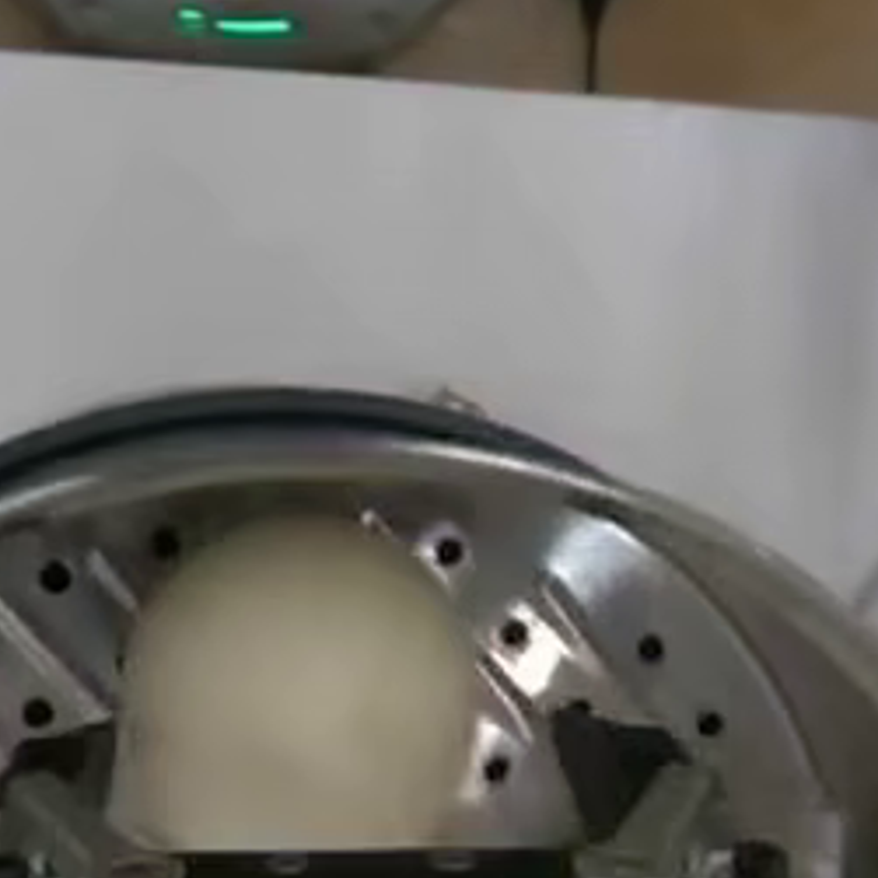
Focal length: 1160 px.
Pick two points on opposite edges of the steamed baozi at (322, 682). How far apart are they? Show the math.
Actual span ≈ 7.1 cm
Edge pixels: (124, 682), (477, 682)
Span in the image = 477 - 124 = 353 px
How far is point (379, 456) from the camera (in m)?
0.18
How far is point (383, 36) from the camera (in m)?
0.92
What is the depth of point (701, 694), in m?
0.27
